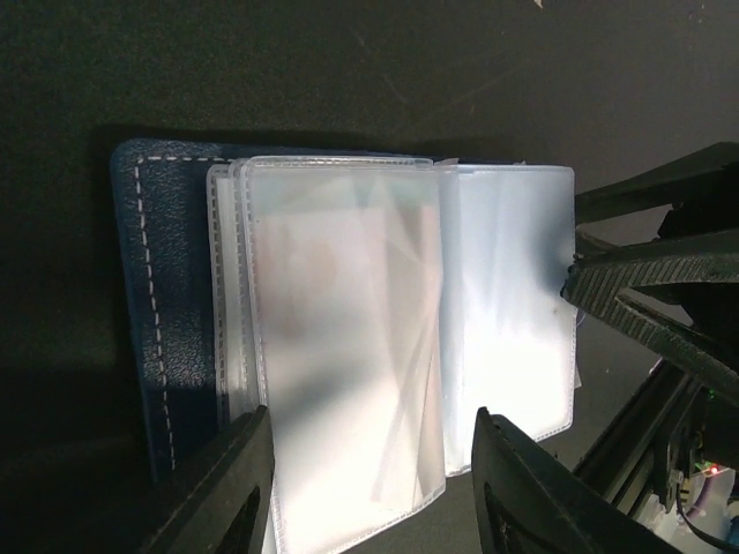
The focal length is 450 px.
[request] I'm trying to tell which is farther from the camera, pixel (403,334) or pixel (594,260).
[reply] pixel (594,260)
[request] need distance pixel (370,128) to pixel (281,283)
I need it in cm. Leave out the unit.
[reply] 5.3
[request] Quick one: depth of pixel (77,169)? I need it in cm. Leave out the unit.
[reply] 7.6
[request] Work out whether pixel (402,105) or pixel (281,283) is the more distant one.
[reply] pixel (402,105)
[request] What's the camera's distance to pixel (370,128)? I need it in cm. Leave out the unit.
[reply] 12.2
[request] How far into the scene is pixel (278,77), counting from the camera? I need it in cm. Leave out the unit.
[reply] 10.2
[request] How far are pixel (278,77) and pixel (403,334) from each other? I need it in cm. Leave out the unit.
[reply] 6.8
